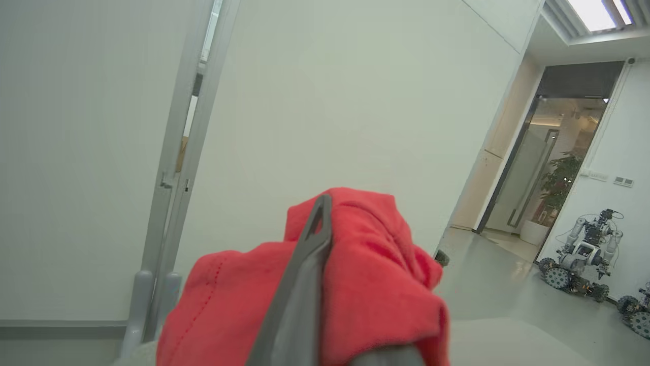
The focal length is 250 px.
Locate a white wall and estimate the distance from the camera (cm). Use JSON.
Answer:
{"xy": [356, 101], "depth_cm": 72.7}

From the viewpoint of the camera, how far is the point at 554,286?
237.9cm

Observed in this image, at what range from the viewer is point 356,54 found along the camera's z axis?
26.97 inches

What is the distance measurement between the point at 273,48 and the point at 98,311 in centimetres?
79.8

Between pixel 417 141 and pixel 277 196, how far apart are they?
0.514 meters

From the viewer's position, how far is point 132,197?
572 millimetres

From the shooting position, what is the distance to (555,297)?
7.248ft

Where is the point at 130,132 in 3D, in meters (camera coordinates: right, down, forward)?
(-0.427, -0.108, 0.535)

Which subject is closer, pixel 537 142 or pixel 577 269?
pixel 577 269

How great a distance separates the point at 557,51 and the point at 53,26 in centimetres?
451.2

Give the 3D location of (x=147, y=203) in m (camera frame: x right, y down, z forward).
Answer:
(-0.426, 0.052, 0.589)

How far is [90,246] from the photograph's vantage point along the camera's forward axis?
0.562 m

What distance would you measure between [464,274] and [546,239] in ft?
5.693

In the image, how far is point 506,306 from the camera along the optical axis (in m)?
1.792

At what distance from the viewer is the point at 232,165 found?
0.641m

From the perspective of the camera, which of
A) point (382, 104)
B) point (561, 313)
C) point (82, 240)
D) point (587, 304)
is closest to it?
point (82, 240)

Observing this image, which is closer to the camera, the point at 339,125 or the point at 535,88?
the point at 339,125

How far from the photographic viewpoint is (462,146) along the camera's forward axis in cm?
95.3
